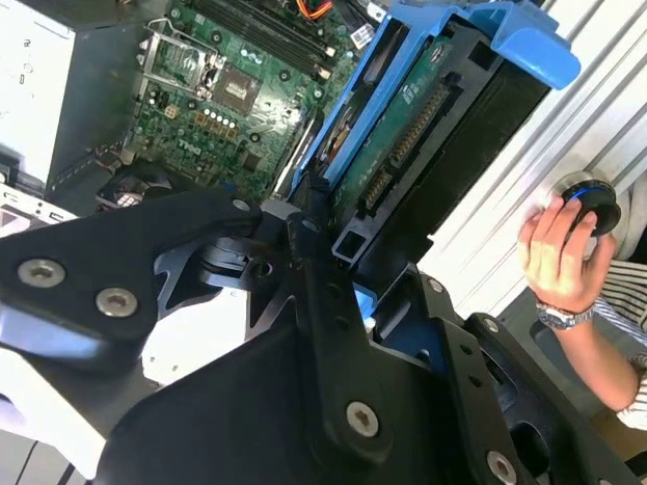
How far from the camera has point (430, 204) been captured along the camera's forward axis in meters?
0.118

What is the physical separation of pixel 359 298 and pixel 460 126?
60 mm

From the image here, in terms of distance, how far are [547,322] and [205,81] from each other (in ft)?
1.715

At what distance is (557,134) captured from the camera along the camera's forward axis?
1.493ft

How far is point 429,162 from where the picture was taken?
112 mm

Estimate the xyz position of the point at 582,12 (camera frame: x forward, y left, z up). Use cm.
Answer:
(39.2, -25.1, 22.3)

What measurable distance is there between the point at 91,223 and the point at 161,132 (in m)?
0.418

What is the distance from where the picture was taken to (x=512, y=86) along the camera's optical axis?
10.0 centimetres

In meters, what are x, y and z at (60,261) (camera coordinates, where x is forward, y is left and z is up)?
(0.071, 0.045, -0.003)

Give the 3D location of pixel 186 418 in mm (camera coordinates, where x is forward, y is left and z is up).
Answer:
(60, 20, -26)

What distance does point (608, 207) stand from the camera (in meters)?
0.446

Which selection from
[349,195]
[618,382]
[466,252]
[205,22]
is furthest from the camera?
[618,382]

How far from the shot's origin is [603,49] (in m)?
0.408

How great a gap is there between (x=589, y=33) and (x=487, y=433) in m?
0.469

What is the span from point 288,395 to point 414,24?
0.121 m

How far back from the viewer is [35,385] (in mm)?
63

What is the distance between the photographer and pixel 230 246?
0.114 metres

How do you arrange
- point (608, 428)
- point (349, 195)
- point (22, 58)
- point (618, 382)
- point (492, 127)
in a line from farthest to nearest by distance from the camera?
point (608, 428) > point (618, 382) > point (22, 58) > point (349, 195) > point (492, 127)

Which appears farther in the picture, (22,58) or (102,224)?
(22,58)

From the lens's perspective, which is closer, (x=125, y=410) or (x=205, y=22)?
(x=125, y=410)

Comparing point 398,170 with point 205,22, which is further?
point 205,22

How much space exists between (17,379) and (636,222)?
0.889 m

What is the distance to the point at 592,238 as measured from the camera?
47.9 cm
